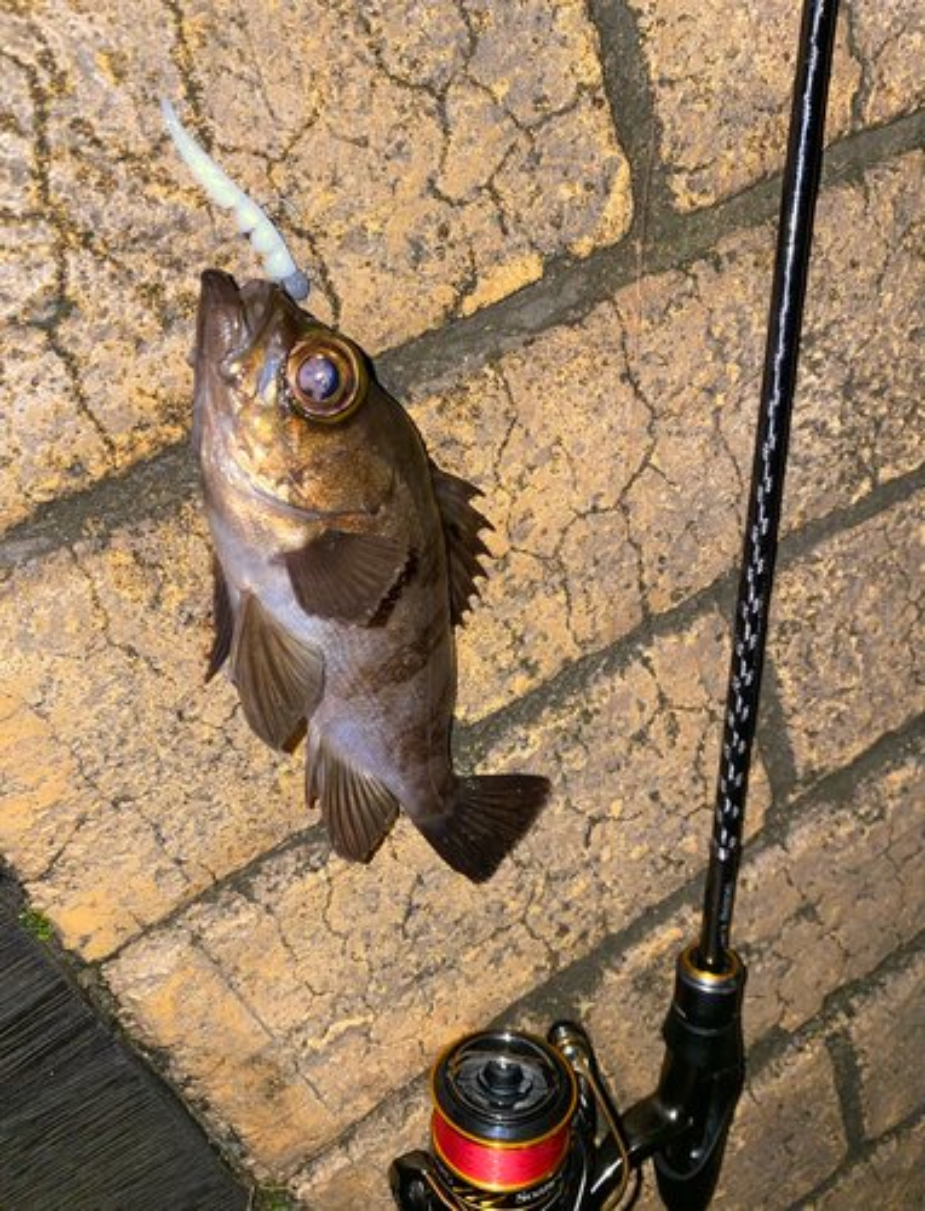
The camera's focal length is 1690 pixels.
Looking at this photo, is the brown rockfish at (340, 580) or the spot at (664, 311) farther from where the picture was taken? Reply in plain English. Out of the brown rockfish at (340, 580) and the spot at (664, 311), the one further from the camera is the spot at (664, 311).
Could you check which is nearer to the camera, the spot at (570, 197) or the spot at (3, 376)? Reply in plain English. The nearer to the camera, of the spot at (570, 197) and the spot at (3, 376), is the spot at (3, 376).
Estimate the camera's range to the spot at (39, 381). Reply in plain English. The image puts the spot at (39, 381) at a depth of 446 millimeters.
